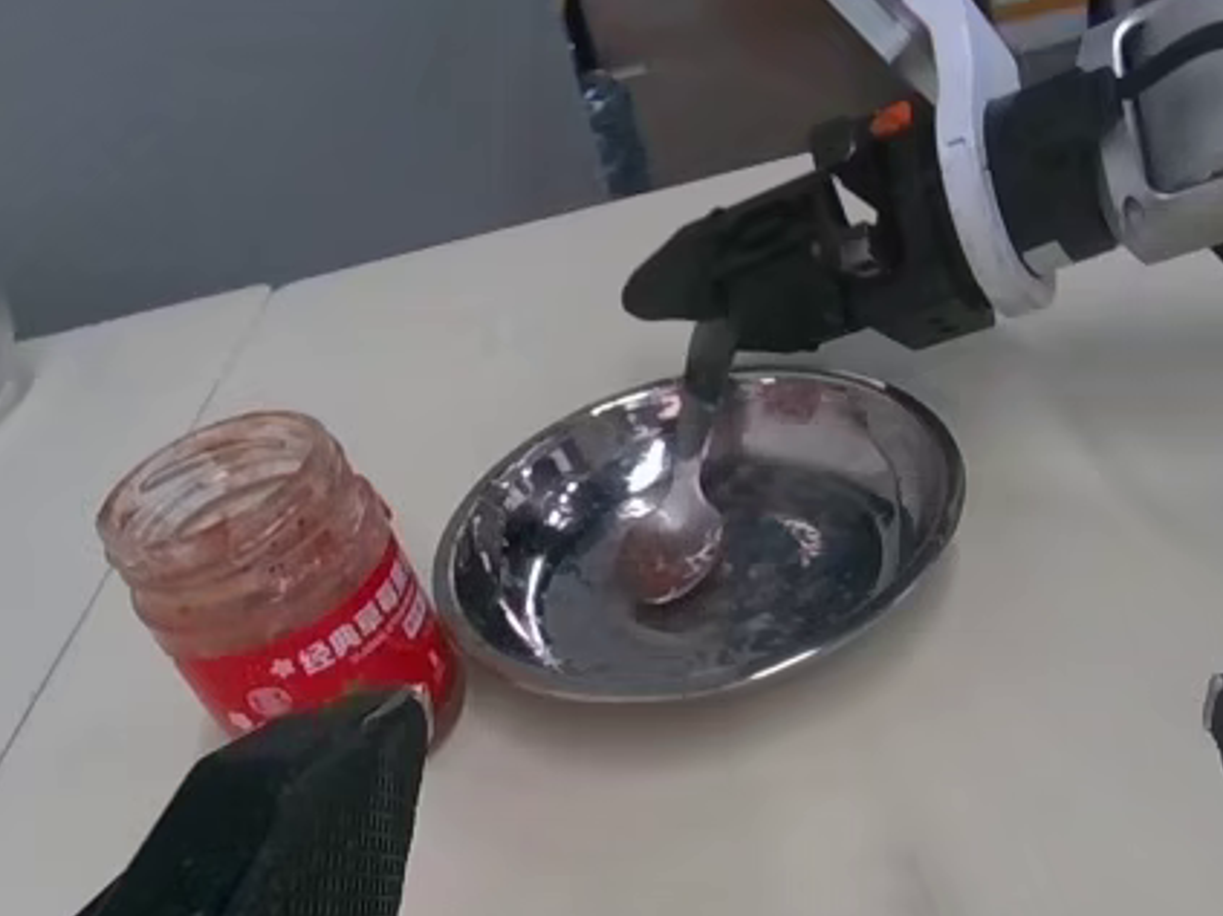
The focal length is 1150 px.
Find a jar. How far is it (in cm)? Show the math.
Pixel: (261, 564)
Opposite edges: (174, 660), (397, 543)
Span in the image = √((397 - 174)² + (660 - 543)²) = 252 px
True span ≈ 5.4 cm
Depth = focal length · true span / span in the image = 1150 · 5.4 / 252 = 24.6 cm
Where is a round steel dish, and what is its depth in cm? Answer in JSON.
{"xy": [834, 478], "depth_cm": 32.1}
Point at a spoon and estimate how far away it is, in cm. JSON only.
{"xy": [675, 544], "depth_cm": 32.1}
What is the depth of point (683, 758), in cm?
26.7
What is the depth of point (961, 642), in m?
0.275
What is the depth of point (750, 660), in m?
0.255
